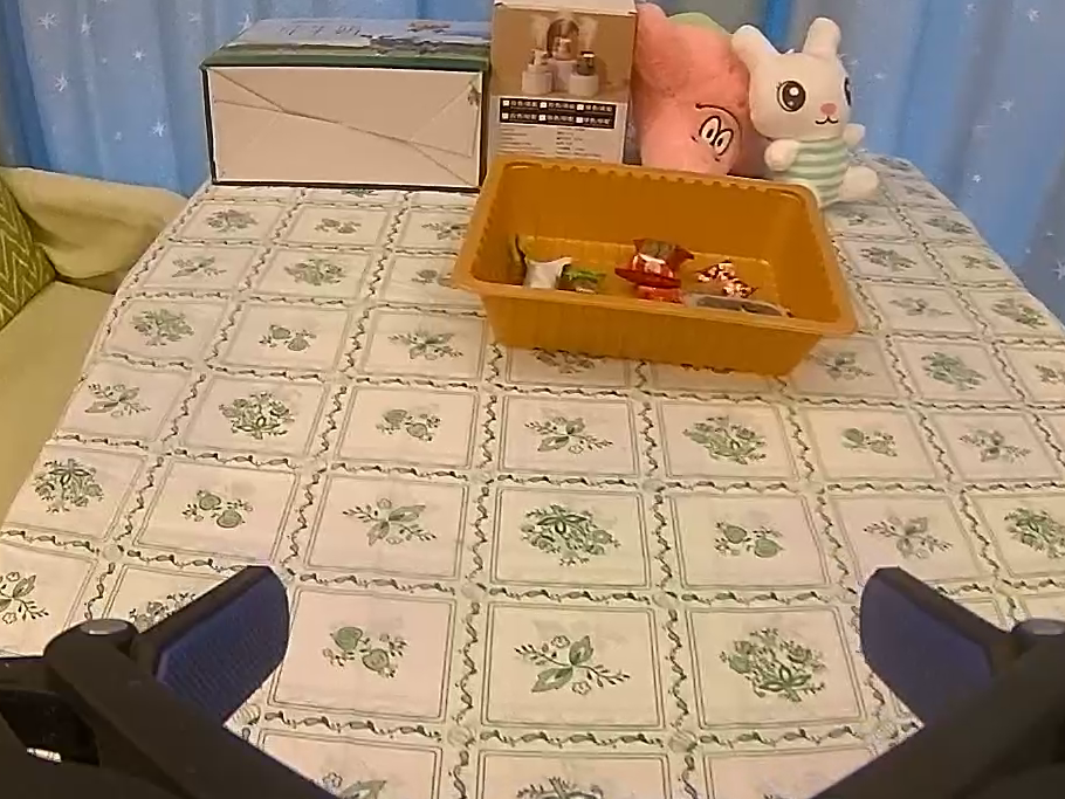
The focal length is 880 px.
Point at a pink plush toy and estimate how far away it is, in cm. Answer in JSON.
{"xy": [686, 74], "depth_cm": 82.2}
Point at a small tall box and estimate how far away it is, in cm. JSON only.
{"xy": [562, 48], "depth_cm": 78.2}
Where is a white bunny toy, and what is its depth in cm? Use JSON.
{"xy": [796, 90], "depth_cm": 79.4}
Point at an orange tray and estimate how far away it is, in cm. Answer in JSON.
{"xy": [588, 212], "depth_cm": 74.5}
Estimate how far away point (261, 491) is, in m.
0.49
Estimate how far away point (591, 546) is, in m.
0.48
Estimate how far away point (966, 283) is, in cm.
76.1
